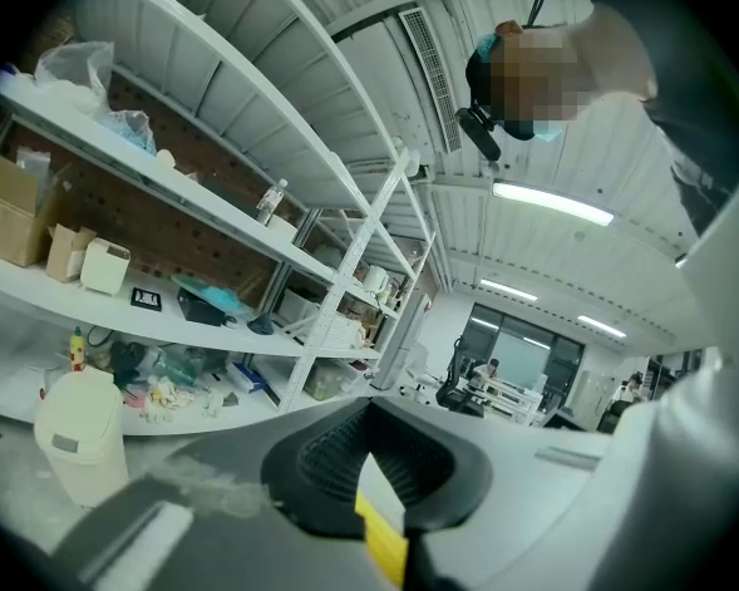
shallower of the spot at (458, 257) and the spot at (341, 382):
The spot at (341, 382).
distance camera to the spot at (296, 324):
102.5 centimetres.
the spot at (343, 266)-the spot at (424, 205) closer to camera:
The spot at (343, 266).
the spot at (329, 351) depth:
110.0 centimetres.
measured depth of the spot at (280, 394):
104.9 centimetres.
distance the spot at (458, 257) to the spot at (341, 382):
339.1 centimetres.
